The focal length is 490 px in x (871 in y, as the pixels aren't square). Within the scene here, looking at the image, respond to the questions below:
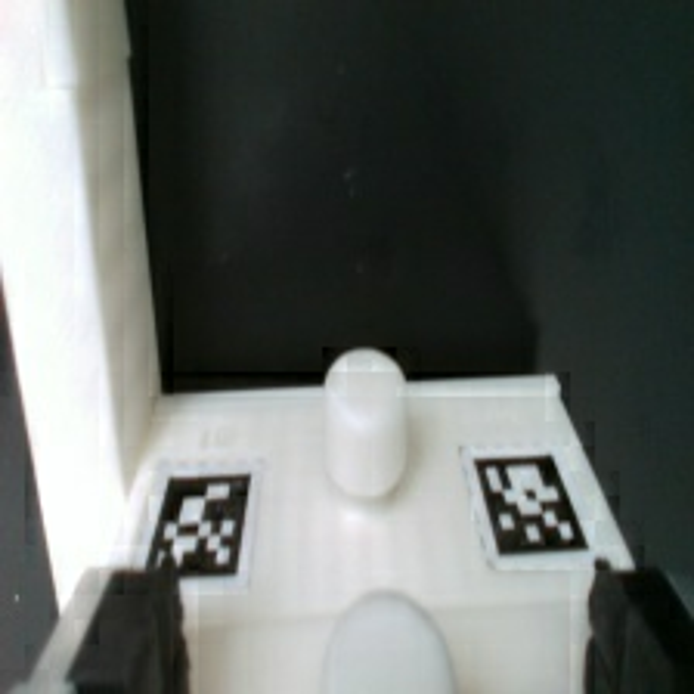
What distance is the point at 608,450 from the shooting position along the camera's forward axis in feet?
0.496

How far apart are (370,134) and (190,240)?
0.164 feet

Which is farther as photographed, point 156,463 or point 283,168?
point 283,168

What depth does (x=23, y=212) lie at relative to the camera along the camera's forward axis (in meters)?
0.097

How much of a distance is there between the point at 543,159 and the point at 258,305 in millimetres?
80

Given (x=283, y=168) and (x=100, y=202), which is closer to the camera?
(x=100, y=202)

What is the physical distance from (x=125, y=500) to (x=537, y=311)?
109 mm

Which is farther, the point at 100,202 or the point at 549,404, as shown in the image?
the point at 549,404

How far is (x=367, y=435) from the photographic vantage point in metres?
0.098

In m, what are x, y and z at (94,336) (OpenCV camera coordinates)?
(-0.055, -0.001, 0.106)

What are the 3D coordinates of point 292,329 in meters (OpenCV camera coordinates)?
(-0.017, -0.002, 0.137)

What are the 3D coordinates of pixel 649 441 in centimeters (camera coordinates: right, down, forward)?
(9.1, 1.7, 15.1)

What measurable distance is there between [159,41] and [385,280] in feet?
0.217

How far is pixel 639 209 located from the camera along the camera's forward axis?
134mm

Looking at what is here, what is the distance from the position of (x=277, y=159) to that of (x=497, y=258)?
62mm

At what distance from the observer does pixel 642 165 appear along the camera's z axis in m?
0.132

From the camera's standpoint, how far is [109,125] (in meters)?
0.109

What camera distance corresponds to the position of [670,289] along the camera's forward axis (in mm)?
140

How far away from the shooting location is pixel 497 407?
0.135m

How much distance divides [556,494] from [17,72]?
12.1cm

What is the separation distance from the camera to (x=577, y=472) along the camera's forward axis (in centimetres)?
12.0
